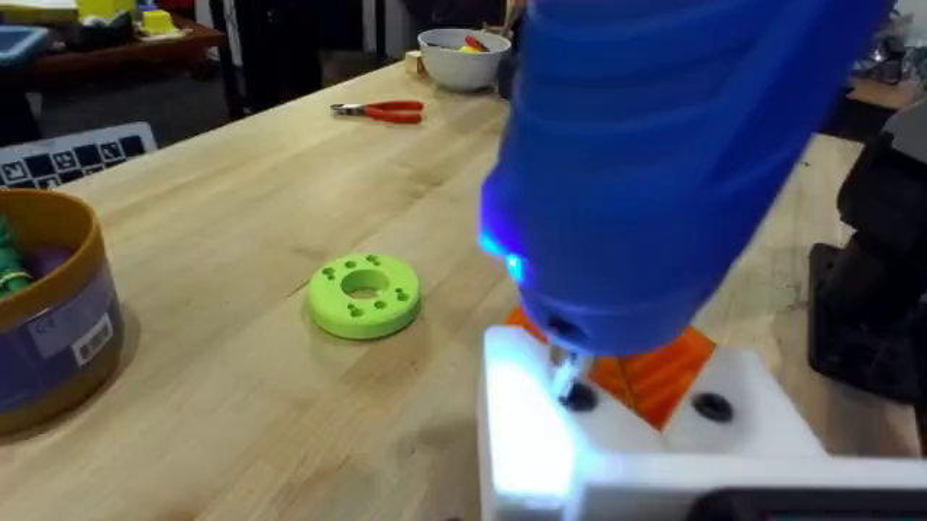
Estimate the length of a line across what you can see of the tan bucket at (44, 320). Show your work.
True size ≈ 14.3 cm
Edges: (62, 193), (62, 413)
Size in pixels = 413 − 193 = 220 px
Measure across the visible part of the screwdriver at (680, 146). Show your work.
True size ≈ 5.1 cm
Edges: (520, 53), (772, 199)
Size in pixels = √((772 − 520)² + (199 − 53)²) = 291 px
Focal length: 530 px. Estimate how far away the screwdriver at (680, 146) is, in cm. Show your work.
Distance = focal length × true size ÷ size in pixels = 530 × 5.1 ÷ 291 = 9.3 cm
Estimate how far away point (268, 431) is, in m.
0.329
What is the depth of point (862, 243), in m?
0.412
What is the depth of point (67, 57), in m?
1.221
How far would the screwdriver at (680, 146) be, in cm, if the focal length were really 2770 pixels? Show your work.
Distance = focal length × true size ÷ size in pixels = 2770 × 5.1 ÷ 291 = 48.5 cm
